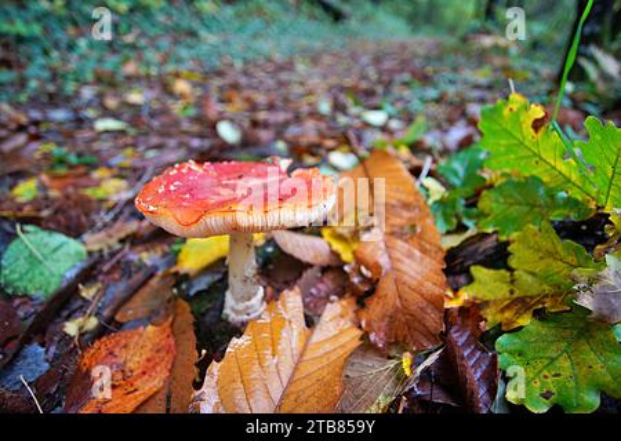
The true length of the mushroom cap @ (235, 197), not its pixel size, is 4.4 inches.
In reality, the white mushroom stem @ (243, 281) is 0.7 inches wide.
To fit around the green oak leaf @ (530, 277), the fingers should spread 2.5 inches.
Given the white mushroom stem @ (243, 281) and the mushroom cap @ (235, 197), the farther one from the lens is the white mushroom stem.
As the crow flies, the white mushroom stem @ (243, 281) to the green oak leaf @ (530, 277) is 7.0 inches.
